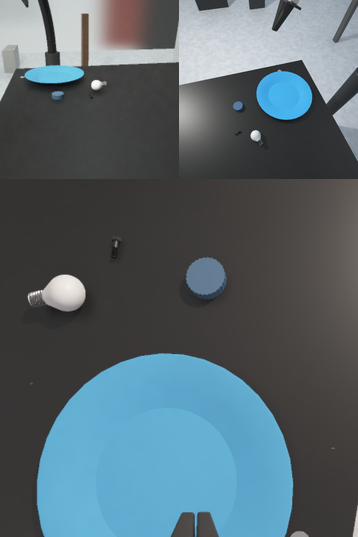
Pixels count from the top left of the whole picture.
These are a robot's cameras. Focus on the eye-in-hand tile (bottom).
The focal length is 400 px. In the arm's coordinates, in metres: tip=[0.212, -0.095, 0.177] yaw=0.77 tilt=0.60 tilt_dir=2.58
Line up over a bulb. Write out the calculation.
Bulb: at (60, 293)
Where the gripper would land if lowered straight down: (256, 462)
Offset right in the image ≈ -0.193 m
Offset up in the image ≈ 0.169 m
Image right, in the arm's axes = (cos(yaw), sin(yaw)) = (cos(0.77), sin(0.77)) = (0.718, 0.696)
Image up, in the arm's axes = (-sin(yaw), cos(yaw)) = (-0.696, 0.718)
Move = offset right × image right + offset up × image up = -0.193 × (0.718, 0.696) + 0.169 × (-0.696, 0.718) = (-0.256, -0.013) m
New position = tip + move = (0.212, -0.095) + (-0.256, -0.013) = (-0.044, -0.108) m
Length of the move = √((-0.256)² + (-0.013)²) = 0.256 m
Lined up before moving (within 0.02 m)? 0.256 ≥ 0.02, so no
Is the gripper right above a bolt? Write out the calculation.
Bolt: at (115, 245)
Where the gripper would land if lowered straight down: (256, 462)
Offset right in the image ≈ -0.149 m
Offset up in the image ≈ 0.233 m
Image right, in the arm's axes = (cos(yaw), sin(yaw)) = (cos(0.77), sin(0.77)) = (0.718, 0.696)
Image up, in the arm's axes = (-sin(yaw), cos(yaw)) = (-0.696, 0.718)
Move = offset right × image right + offset up × image up = -0.149 × (0.718, 0.696) + 0.233 × (-0.696, 0.718) = (-0.269, 0.064) m
New position = tip + move = (0.212, -0.095) + (-0.269, 0.064) = (-0.057, -0.031) m
Length of the move = √((-0.269)² + 0.064²) = 0.277 m
Lined up (within 0.02 m)? 0.277 ≥ 0.02, so no
